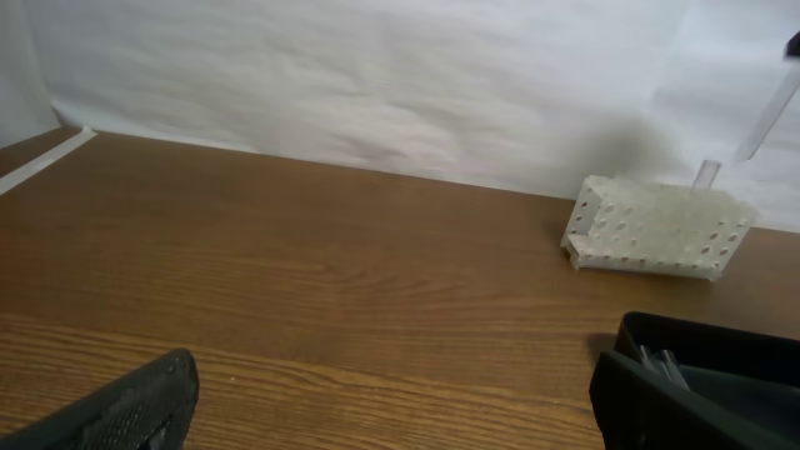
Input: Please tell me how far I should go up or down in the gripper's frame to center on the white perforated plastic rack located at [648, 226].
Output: down 12.0 cm
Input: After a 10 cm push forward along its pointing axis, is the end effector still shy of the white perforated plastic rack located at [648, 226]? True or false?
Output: true
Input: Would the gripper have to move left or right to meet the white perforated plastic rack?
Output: right
